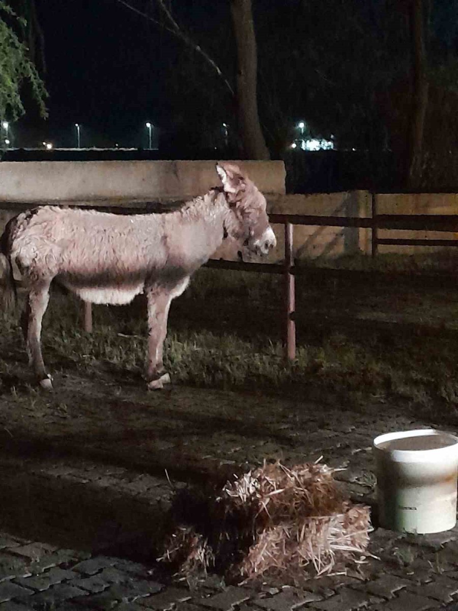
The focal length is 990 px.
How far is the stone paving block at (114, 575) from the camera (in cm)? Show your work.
Edges: (104, 568), (131, 578)
Physical span ≈ 12.3 cm
Apparent span = √((131 - 104)² + (578 - 568)²) = 29 px
Distance from the camera = focal length × physical span / apparent span = 990 × 12.3 / 29 = 419.9 cm
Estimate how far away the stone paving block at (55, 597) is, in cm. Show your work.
Edges: (27, 599), (90, 610)
Physical span ≈ 26.2 cm
Apparent span = √((90 - 27)² + (610 - 599)²) = 64 px
Distance from the camera = focal length × physical span / apparent span = 990 × 26.2 / 64 = 405.3 cm
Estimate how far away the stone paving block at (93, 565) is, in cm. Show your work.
Edges: (74, 571), (113, 558)
Physical span ≈ 18.3 cm
Apparent span = √((113 - 74)² + (571 - 558)²) = 41 px
Distance from the camera = focal length × physical span / apparent span = 990 × 18.3 / 41 = 441.9 cm
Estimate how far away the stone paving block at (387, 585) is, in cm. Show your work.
Edges: (358, 588), (409, 581)
Physical span ≈ 21.5 cm
Apparent span = √((409 - 358)² + (588 - 581)²) = 51 px
Distance from the camera = focal length × physical span / apparent span = 990 × 21.5 / 51 = 417.4 cm
